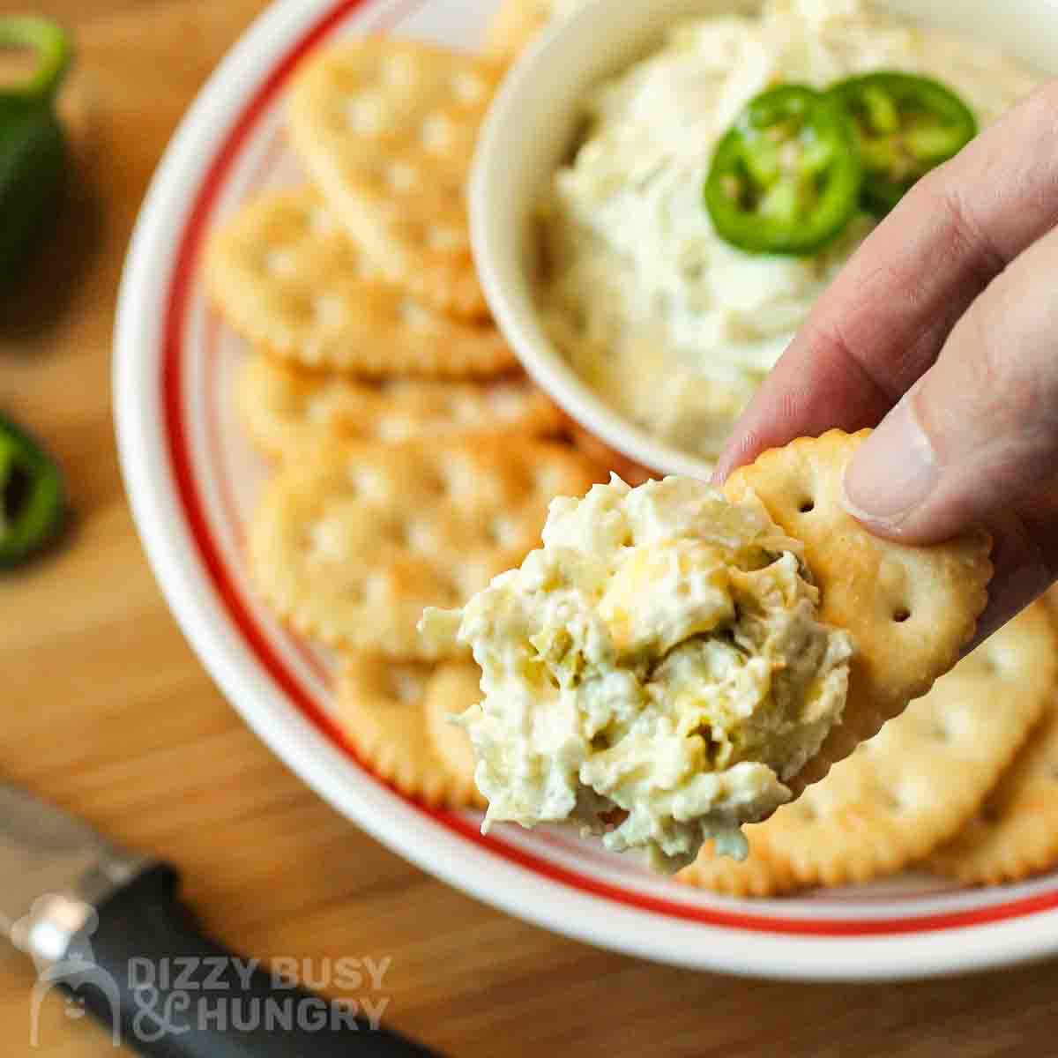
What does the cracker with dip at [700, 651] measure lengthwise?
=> 2.5 in
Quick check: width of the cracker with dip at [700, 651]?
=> 1.6 in
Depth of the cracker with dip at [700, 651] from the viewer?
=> 9.2 in
